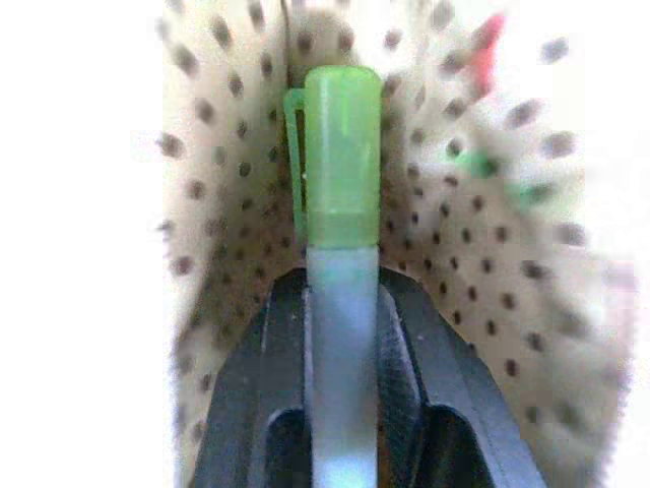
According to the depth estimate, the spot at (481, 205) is 0.086 metres from the camera.
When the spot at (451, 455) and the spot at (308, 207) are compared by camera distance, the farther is the spot at (308, 207).
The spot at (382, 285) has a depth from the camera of 0.082 metres.
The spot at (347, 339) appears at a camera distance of 0.081 metres.
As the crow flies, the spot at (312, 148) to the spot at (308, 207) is 0.012 metres.
